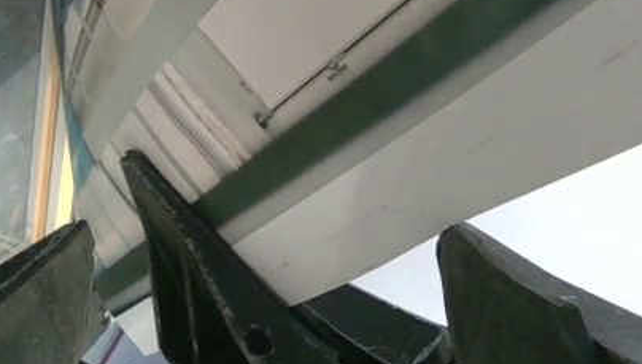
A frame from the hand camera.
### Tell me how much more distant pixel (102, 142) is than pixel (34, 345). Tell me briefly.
The additional distance from the camera to pixel (102, 142), beyond pixel (34, 345), is 6.1 in.

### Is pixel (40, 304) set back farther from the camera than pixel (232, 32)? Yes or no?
no

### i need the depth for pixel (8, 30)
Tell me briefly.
Relative to the camera, pixel (8, 30) sits at a depth of 13.8 in.

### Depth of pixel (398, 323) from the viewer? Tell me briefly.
The range from the camera to pixel (398, 323) is 8.5 in.

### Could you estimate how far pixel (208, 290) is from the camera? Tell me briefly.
The estimated depth of pixel (208, 290) from the camera is 8.8 in.

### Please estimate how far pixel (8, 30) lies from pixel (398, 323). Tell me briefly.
The actual distance between pixel (8, 30) and pixel (398, 323) is close to 10.3 in.

